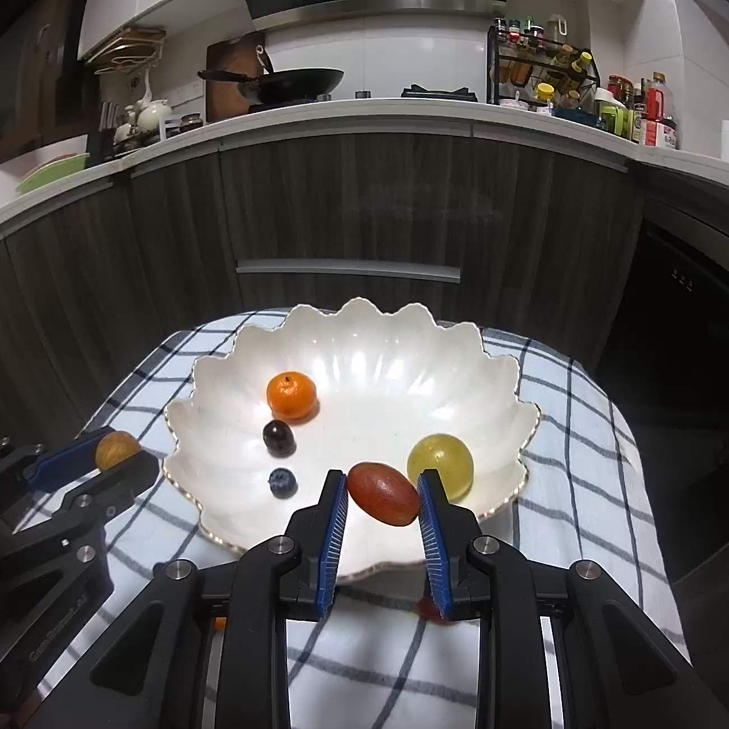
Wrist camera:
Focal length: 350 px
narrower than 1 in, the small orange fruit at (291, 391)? No.
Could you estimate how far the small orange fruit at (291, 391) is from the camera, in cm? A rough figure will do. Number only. 29
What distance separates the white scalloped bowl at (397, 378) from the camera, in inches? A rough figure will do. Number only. 14
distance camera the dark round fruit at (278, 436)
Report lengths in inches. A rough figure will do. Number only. 11
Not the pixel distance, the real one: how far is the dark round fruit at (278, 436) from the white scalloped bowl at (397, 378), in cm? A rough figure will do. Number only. 13
